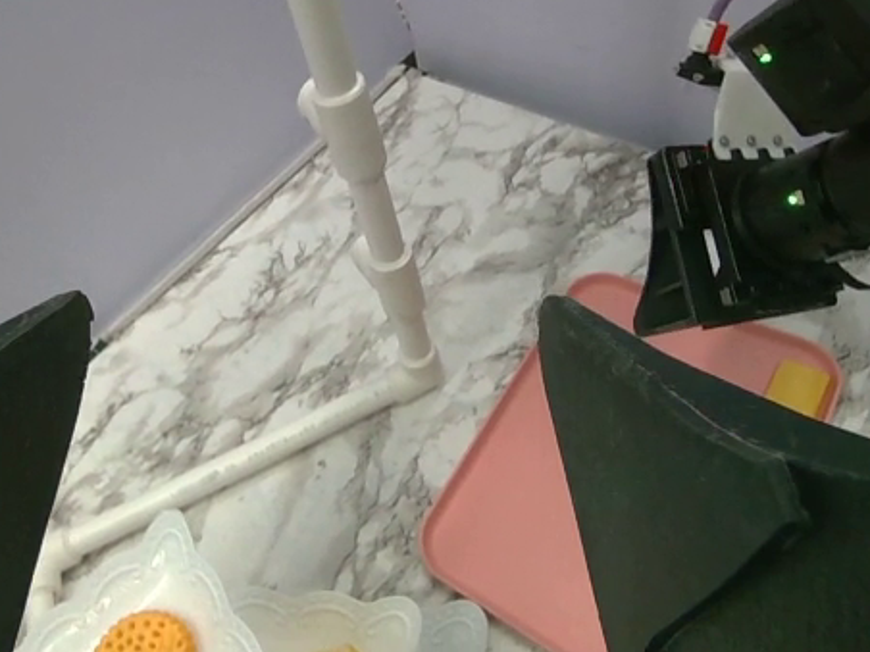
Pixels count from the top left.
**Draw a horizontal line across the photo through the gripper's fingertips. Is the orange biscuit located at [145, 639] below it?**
yes

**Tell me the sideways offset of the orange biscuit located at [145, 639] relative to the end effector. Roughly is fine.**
8 cm left

